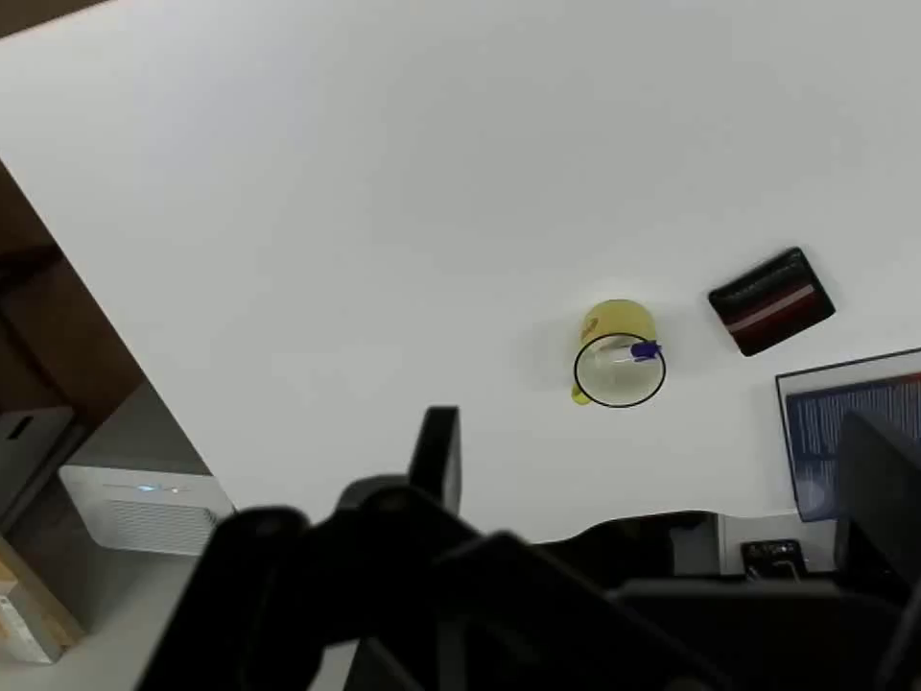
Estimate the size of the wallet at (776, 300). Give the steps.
True size ≈ 10.5 cm
Edge pixels: (726, 328), (817, 278)
Apparent size = √((817 − 726)² + (328 − 278)²) = 104 px
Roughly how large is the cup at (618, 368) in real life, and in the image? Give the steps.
True size ≈ 12.1 cm
Edge pixels: (616, 407), (624, 299)
Apparent size = √((624 − 616)² + (407 − 299)²) = 108 px
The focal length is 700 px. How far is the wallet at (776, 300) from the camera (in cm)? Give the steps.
Depth = focal length × true size ÷ apparent size = 700 × 10.5 ÷ 104 = 70.7 cm
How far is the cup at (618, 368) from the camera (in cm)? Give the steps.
Depth = focal length × true size ÷ apparent size = 700 × 12.1 ÷ 108 = 78.4 cm
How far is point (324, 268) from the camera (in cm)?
81.2
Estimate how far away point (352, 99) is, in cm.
70.0
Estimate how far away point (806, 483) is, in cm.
90.0
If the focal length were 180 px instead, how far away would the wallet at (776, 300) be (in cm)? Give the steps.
Depth = focal length × true size ÷ apparent size = 180 × 10.5 ÷ 104 = 18.2 cm
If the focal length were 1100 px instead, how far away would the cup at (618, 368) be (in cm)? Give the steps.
Depth = focal length × true size ÷ apparent size = 1100 × 12.1 ÷ 108 = 123.2 cm
